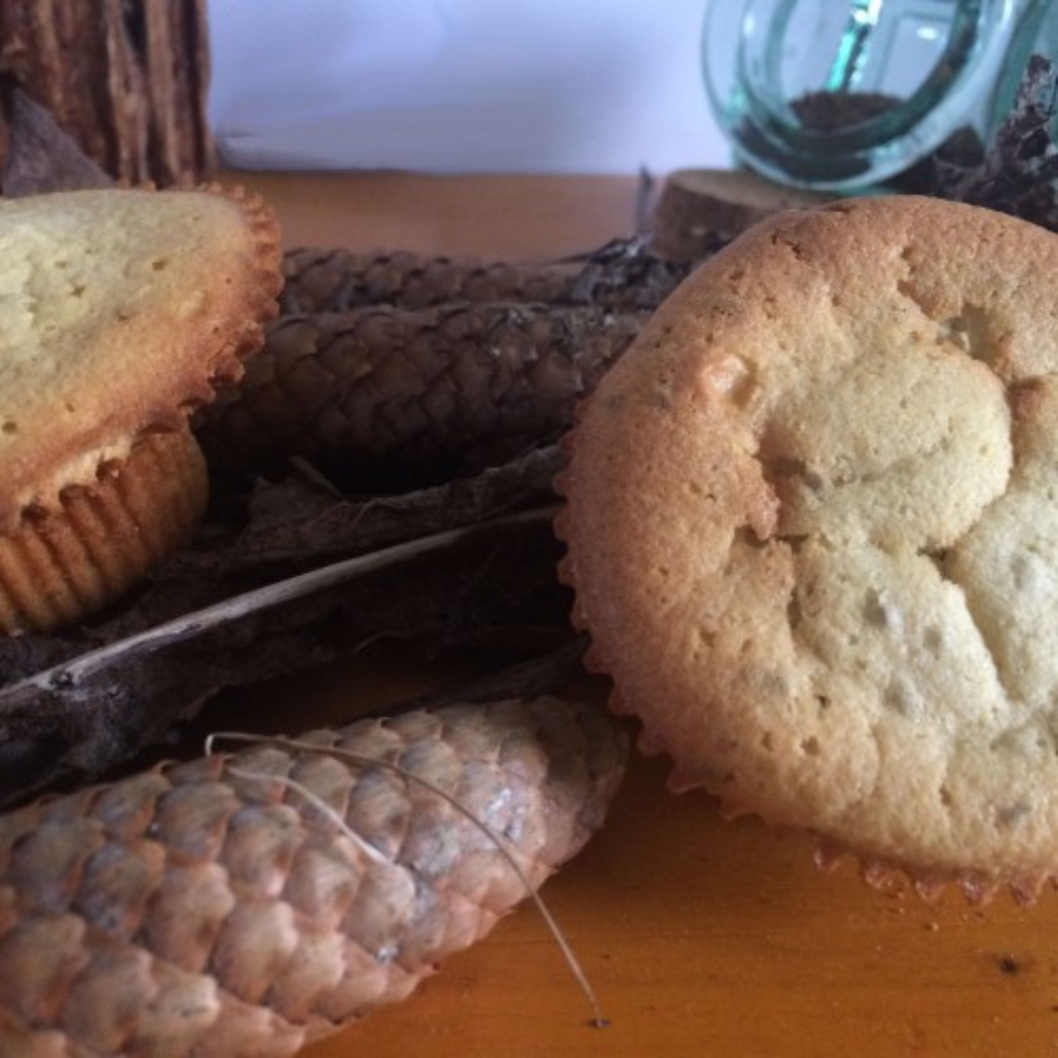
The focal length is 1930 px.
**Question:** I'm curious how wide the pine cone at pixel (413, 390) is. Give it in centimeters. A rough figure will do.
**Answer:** 3 centimeters.

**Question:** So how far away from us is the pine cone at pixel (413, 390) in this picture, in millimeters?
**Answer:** 323 millimeters.

